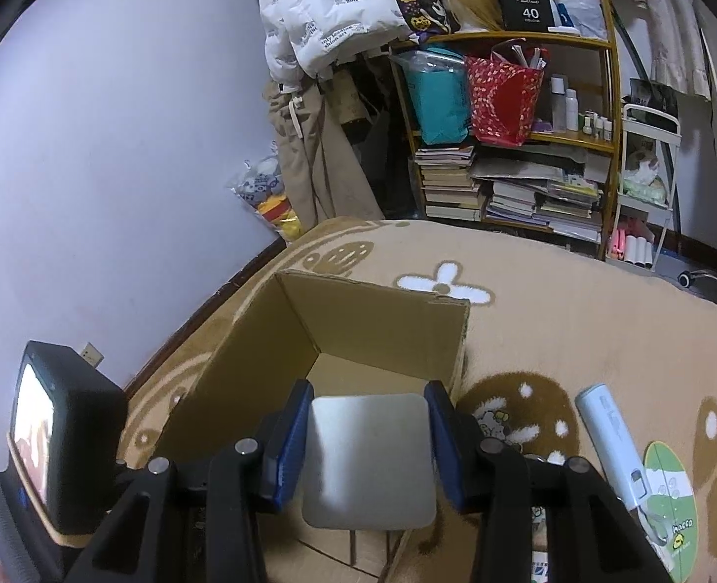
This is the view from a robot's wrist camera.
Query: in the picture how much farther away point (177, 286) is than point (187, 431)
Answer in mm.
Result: 861
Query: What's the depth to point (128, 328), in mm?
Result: 889
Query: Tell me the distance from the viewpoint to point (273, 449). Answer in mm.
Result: 75
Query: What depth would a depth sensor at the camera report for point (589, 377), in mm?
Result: 203
